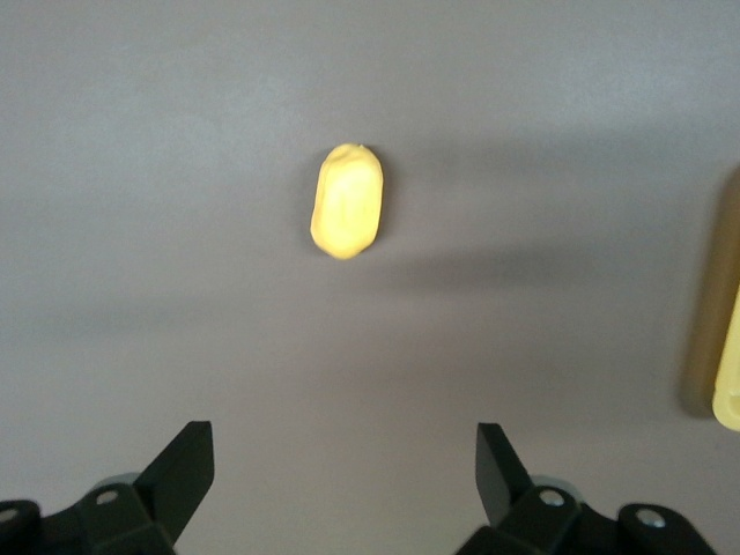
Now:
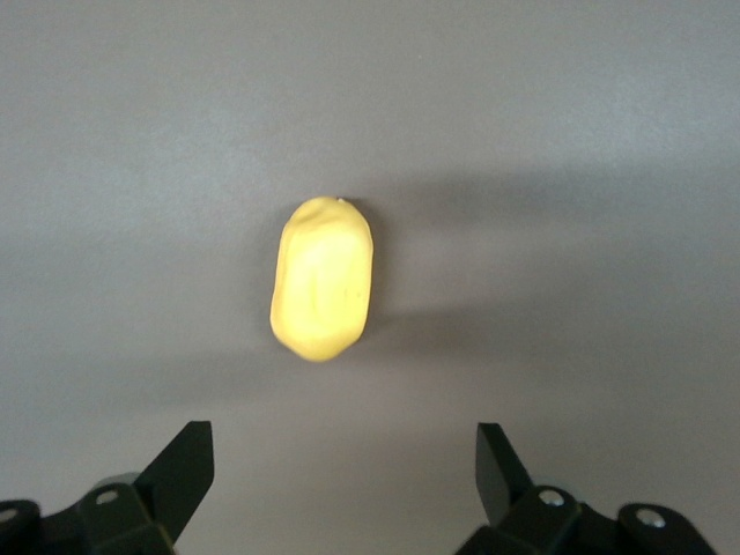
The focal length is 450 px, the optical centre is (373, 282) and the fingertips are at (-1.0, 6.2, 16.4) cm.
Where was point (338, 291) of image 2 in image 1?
[361, 211]
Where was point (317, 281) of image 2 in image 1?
[346, 203]
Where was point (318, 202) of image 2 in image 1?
[346, 147]
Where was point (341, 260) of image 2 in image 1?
[363, 189]
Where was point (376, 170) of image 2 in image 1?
[388, 125]
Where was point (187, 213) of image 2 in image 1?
[251, 154]
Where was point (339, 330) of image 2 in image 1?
[359, 236]
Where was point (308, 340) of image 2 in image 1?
[337, 243]
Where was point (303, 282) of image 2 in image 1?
[337, 203]
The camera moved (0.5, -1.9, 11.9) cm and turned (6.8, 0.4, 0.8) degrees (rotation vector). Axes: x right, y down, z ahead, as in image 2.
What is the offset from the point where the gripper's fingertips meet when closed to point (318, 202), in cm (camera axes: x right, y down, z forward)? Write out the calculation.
In image 1: (346, 147)
Lens distortion: small
Corrected for the turn = (346, 147) rotated by (-6.8, -0.4, -0.8) degrees = (342, 204)
Parallax in x = 342 - 318 = 24 px
Pixels from centre = 342 - 373 = -31 px
Depth = (focal length * move right - pixels from centre * move ahead) / parallax = (450 * 0.5 - (-31) * 11.9) / 24 = (225 - (-368.9)) / 24 = 593.9 / 24 = 24.7 cm
Right of the camera = (x - centre x) * depth / focal length = (318 - 373) * 24.7 / 450 = -3.0 cm
Down from the camera = (y - centre y) * depth / focal length = (202 - 282) * 24.7 / 450 = -4.4 cm
Offset = (right, down, depth) - fingertips = (-3.0, -4.4, 24.7) - (-1.0, 6.2, 16.4) = (-2.0, -10.6, 8.3) cm
Would closing now pinch that exact spot? no
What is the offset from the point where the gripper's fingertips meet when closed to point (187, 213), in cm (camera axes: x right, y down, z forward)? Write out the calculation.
In image 1: (251, 154)
Lens distortion: small
Corrected for the turn = (251, 154) rotated by (-6.8, -0.4, -0.8) degrees = (249, 212)
Parallax in x = 249 - 187 = 62 px
Pixels from centre = 249 - 373 = -124 px
Depth = (focal length * move right - pixels from centre * move ahead) / parallax = (450 * 0.5 - (-124) * 11.9) / 62 = (225 - (-1475.6)) / 62 = 1700.6 / 62 = 27.4 cm
Right of the camera = (x - centre x) * depth / focal length = (187 - 373) * 27.4 / 450 = -11.3 cm
Down from the camera = (y - centre y) * depth / focal length = (213 - 282) * 27.4 / 450 = -4.2 cm
Offset = (right, down, depth) - fingertips = (-11.3, -4.2, 27.4) - (-1.0, 6.2, 16.4) = (-10.3, -10.4, 11.0) cm
Would closing now pinch that exact spot? no
